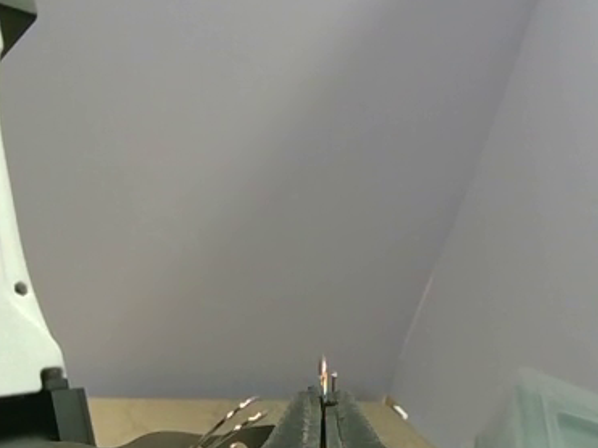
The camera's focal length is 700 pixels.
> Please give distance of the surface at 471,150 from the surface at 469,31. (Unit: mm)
Straight-line distance, the surface at 471,150 to the surface at 469,31: 176 mm.
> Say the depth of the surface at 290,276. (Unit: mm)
The surface at 290,276 is at a depth of 968 mm.
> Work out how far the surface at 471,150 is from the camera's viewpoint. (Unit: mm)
Relative to the camera, the surface at 471,150 sits at a depth of 1050 mm.
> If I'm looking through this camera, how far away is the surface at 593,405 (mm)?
From where the picture was taken, the surface at 593,405 is about 703 mm away.
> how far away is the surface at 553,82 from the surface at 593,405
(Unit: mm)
From the surface at 593,405 to the surface at 553,82 it is 463 mm.
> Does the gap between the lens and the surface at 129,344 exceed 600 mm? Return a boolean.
True
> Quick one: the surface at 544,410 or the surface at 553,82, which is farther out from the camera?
Comparing the surface at 544,410 and the surface at 553,82, the more distant object is the surface at 553,82.
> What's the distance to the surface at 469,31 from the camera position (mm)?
The surface at 469,31 sits 974 mm from the camera.
